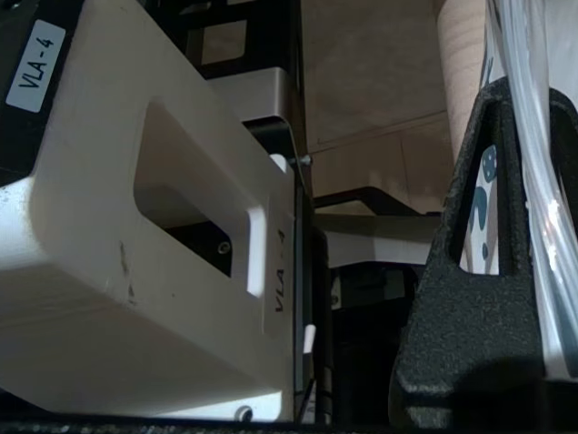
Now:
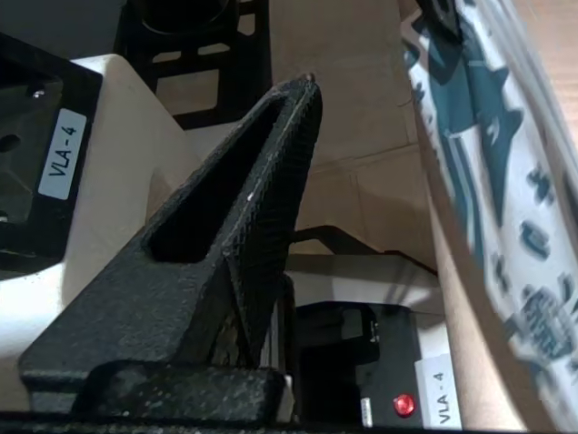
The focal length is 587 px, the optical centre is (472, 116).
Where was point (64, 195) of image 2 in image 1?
[35, 107]
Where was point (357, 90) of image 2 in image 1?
[402, 54]
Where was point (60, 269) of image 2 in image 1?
[27, 184]
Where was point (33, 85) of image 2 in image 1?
out of view
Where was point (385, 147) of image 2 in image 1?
[430, 111]
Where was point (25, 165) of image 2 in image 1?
out of view
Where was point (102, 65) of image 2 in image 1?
out of view
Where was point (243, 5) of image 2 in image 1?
out of view
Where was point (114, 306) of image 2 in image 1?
on the gripper
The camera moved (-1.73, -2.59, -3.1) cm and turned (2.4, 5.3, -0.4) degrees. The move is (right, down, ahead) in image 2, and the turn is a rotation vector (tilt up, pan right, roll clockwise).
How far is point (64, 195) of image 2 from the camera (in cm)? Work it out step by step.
Match in image 1: (35, 107)
Lens distortion: small
Corrected for the turn = (35, 107) rotated by (-2.4, -5.3, 0.4) degrees = (-56, 128)
Shift in x = -56 - 64 = -120 px
Pixels from centre = -56 - 472 = -528 px
Depth = (focal length * move right - pixels from centre * move ahead) / shift = (587 * (-1.73) - (-528) * (-3.1)) / (-120) = (-1015.51 - 1636.8) / (-120) = -2652.31 / (-120) = 22.1 cm
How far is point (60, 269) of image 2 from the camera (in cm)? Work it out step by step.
Match in image 1: (27, 184)
Lens distortion: too large to triangulate
Estimated depth: about 21.0 cm
